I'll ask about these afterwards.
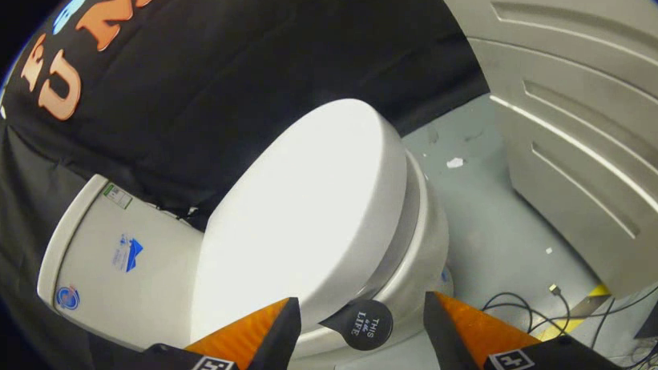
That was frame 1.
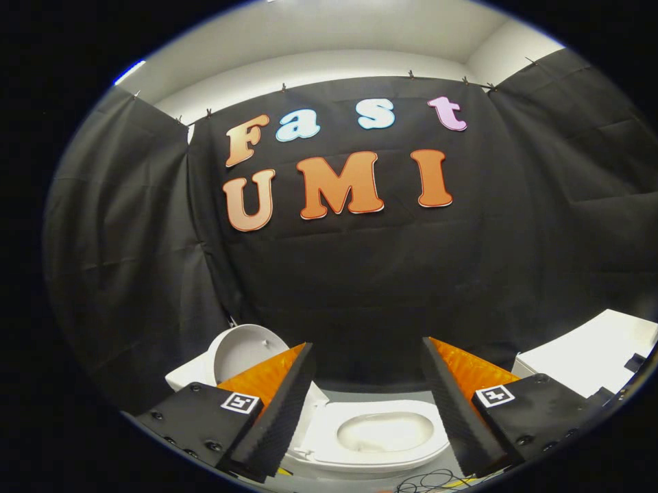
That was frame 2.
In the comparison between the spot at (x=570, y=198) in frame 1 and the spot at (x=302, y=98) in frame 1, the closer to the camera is the spot at (x=570, y=198) in frame 1.
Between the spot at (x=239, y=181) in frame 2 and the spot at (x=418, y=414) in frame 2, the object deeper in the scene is the spot at (x=239, y=181) in frame 2.
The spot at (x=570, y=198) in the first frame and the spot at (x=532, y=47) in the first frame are 28.6 cm apart.
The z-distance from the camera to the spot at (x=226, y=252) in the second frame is 121.7 cm.
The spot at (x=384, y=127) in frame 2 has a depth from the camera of 101.0 cm.
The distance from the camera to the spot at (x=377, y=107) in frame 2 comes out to 102.4 cm.
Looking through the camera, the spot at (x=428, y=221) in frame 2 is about 95.7 cm away.
